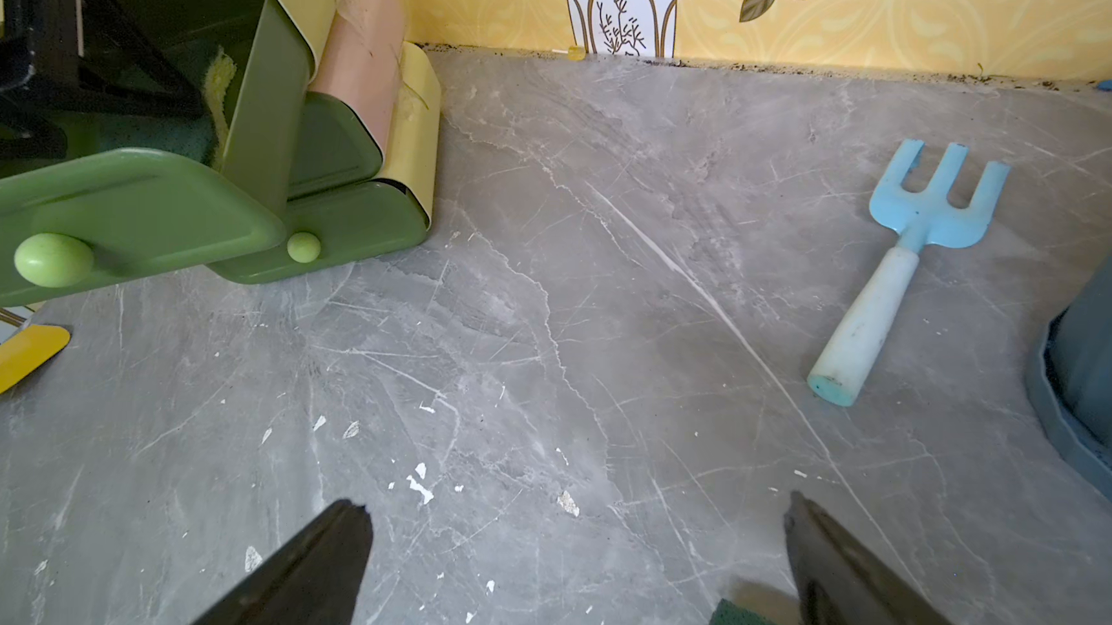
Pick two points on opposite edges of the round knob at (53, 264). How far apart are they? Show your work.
Real size ≈ 2.3 cm
Edges: (53, 234), (53, 287)
Size in pixels = 287 - 234 = 53 px
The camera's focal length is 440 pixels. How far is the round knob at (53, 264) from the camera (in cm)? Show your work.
Depth = focal length * real size / size in pixels = 440 * 2.3 / 53 = 19.1 cm
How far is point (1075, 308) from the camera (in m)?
0.223
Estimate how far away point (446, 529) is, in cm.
26.8
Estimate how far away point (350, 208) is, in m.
0.344
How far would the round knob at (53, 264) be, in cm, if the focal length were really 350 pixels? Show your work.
Depth = focal length * real size / size in pixels = 350 * 2.3 / 53 = 15.2 cm
